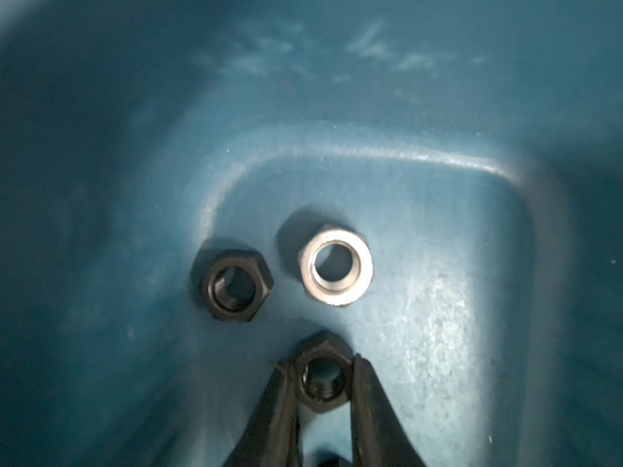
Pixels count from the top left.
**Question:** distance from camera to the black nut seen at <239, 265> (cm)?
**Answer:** 8.4 centimetres

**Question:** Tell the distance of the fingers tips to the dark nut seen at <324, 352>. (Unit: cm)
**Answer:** 1.3 centimetres

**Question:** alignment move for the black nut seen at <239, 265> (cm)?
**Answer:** left by 2.8 centimetres, then up by 4.0 centimetres

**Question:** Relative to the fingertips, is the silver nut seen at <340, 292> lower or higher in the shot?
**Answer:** higher

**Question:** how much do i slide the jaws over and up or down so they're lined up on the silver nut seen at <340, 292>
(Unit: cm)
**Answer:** right by 0.5 centimetres, then up by 3.0 centimetres

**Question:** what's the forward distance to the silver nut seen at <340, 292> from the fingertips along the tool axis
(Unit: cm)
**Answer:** 0.6 centimetres

